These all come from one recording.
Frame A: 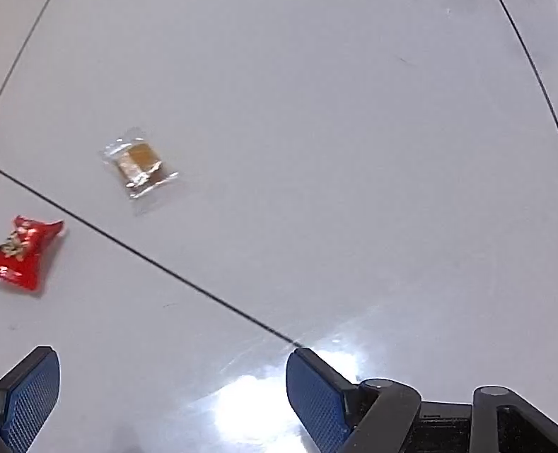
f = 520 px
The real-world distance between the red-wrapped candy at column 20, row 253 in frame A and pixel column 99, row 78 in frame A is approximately 150 mm.
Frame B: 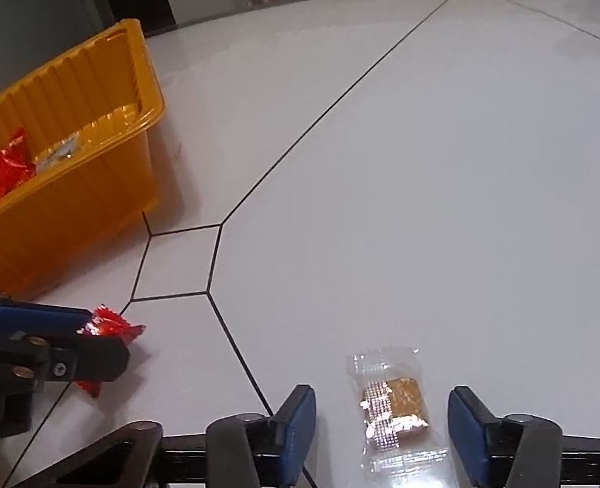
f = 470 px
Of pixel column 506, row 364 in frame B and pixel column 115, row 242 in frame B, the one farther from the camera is pixel column 115, row 242 in frame B.
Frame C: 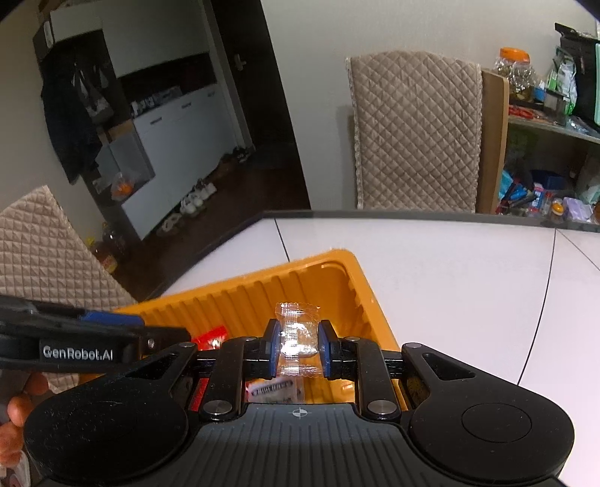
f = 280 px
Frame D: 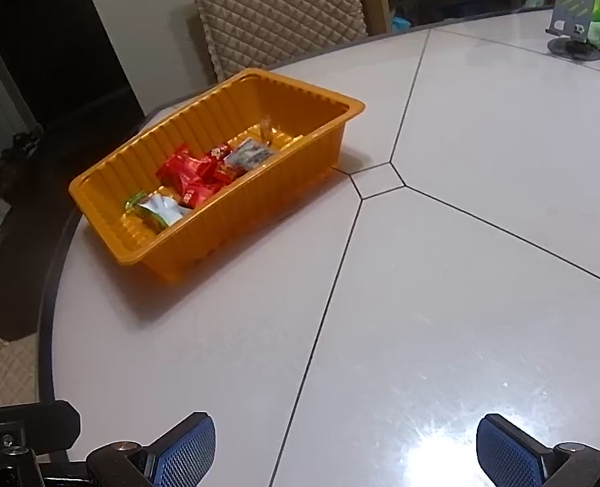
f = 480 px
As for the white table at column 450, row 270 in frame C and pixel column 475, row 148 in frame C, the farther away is pixel column 475, row 148 in frame C.
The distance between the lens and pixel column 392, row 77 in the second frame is 326 mm.
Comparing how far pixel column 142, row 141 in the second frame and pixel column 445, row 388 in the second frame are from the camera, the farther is pixel column 142, row 141 in the second frame.
